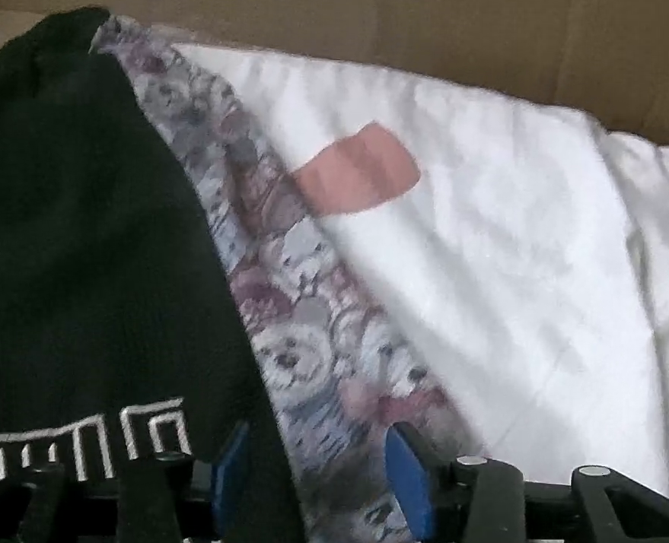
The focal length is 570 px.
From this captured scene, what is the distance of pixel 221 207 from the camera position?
0.827ft

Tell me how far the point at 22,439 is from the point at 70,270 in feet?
0.27

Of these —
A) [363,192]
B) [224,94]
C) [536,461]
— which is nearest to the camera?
[536,461]

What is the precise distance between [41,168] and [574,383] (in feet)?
0.90

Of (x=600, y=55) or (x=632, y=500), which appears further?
(x=600, y=55)

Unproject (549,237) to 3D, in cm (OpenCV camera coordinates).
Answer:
(9.8, -1.6, 24.4)

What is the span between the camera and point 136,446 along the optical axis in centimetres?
18.3

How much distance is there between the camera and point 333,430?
0.628ft

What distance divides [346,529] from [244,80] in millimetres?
281

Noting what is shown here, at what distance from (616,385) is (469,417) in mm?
59

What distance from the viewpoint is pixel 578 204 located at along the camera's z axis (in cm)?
24.7

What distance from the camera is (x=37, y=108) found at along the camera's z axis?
0.30 metres

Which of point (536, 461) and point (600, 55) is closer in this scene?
point (536, 461)

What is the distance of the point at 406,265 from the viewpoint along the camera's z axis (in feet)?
0.80

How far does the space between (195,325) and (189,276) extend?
0.081 feet

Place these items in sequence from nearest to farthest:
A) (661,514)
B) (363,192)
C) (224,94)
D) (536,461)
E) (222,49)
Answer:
(661,514) < (536,461) < (363,192) < (224,94) < (222,49)

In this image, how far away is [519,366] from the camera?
20.8 centimetres

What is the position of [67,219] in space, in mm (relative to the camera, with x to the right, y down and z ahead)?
(-128, -26, 250)

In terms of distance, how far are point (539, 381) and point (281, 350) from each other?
0.10 metres

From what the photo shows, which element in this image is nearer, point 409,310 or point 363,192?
point 409,310

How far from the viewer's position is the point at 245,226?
0.25 metres

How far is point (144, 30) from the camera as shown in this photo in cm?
34.2

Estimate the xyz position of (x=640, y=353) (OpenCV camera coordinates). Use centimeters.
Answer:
(11.9, 3.1, 19.6)
